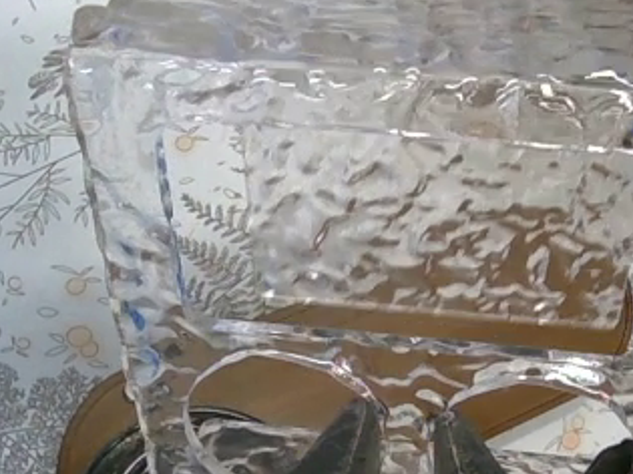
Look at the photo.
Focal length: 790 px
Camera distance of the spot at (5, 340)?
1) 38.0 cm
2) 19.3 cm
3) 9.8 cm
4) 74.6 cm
1

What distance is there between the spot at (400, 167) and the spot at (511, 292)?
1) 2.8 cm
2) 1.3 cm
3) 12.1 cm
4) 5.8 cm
1

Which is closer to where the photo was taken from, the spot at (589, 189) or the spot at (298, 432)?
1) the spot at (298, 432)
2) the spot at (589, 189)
2

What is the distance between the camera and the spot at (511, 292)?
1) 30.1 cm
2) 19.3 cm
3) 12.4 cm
3

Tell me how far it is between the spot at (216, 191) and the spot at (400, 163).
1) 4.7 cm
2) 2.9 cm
2

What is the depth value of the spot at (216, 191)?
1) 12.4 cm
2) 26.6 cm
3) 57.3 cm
1

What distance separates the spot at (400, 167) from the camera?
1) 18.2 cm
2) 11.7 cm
2

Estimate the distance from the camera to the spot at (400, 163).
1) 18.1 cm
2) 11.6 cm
2

